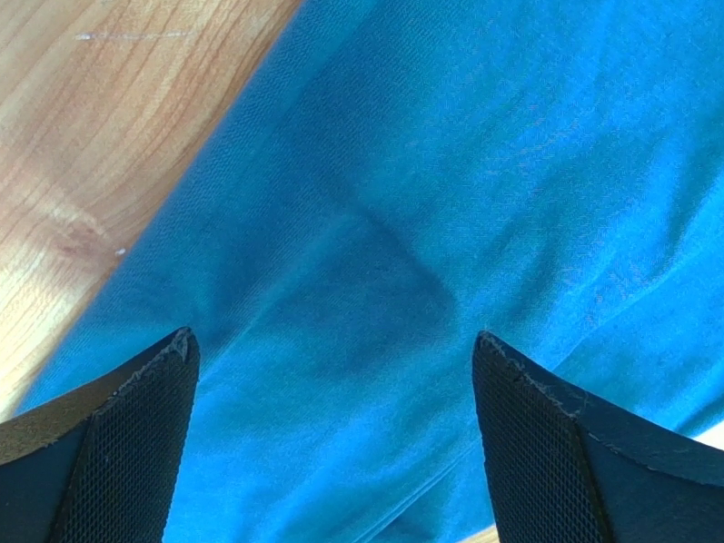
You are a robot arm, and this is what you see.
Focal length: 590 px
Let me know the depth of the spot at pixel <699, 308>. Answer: approx. 7.2 inches
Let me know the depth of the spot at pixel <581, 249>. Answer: approx. 6.2 inches
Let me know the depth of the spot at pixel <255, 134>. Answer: approx. 5.0 inches
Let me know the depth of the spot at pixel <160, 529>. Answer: approx. 4.6 inches
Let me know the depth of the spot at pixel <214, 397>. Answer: approx. 6.7 inches
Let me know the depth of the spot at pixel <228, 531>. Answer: approx. 8.3 inches
